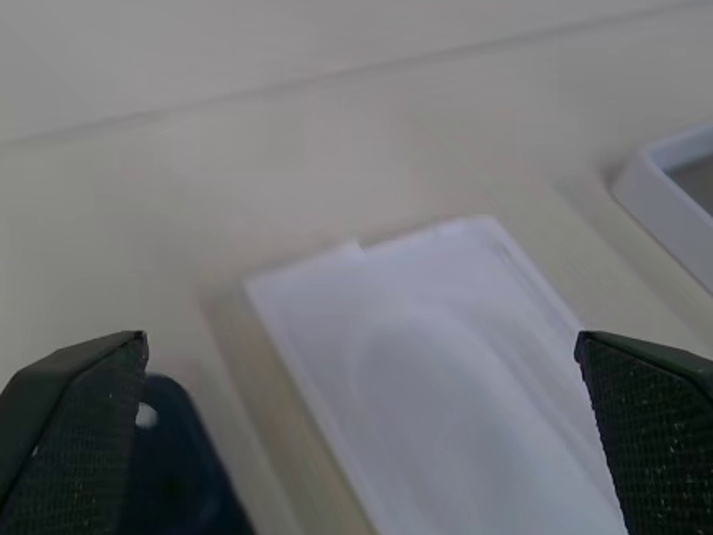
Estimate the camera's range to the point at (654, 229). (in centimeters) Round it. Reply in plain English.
In this image, the depth of the point at (654, 229) is roughly 26 centimetres.
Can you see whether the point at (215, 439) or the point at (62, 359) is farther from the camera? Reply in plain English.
Seen from the camera, of the point at (215, 439) and the point at (62, 359) the further one is the point at (215, 439).
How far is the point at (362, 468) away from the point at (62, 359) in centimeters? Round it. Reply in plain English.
The segment joining the point at (362, 468) and the point at (62, 359) has a length of 11 centimetres.
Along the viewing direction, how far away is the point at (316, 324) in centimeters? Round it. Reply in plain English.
The point at (316, 324) is at a depth of 19 centimetres.
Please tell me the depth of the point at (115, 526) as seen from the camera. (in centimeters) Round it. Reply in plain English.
The camera depth at the point at (115, 526) is 8 centimetres.
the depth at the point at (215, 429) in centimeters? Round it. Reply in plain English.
Judging by eye, the point at (215, 429) is 17 centimetres from the camera.
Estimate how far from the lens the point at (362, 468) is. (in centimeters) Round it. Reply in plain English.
From the lens, the point at (362, 468) is about 17 centimetres away.
